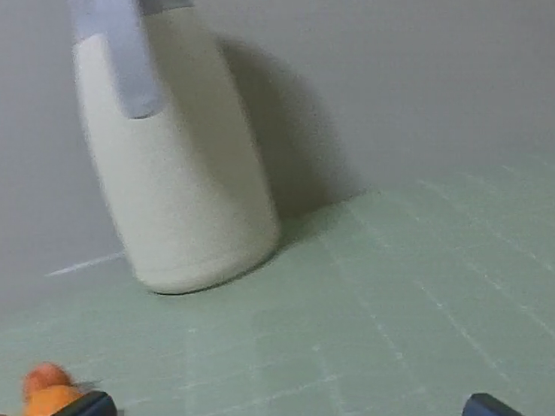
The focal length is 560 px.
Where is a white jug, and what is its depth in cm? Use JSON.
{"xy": [206, 205], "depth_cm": 40.4}
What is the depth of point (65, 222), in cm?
52.7
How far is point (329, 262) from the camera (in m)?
0.414
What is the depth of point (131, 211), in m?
0.409
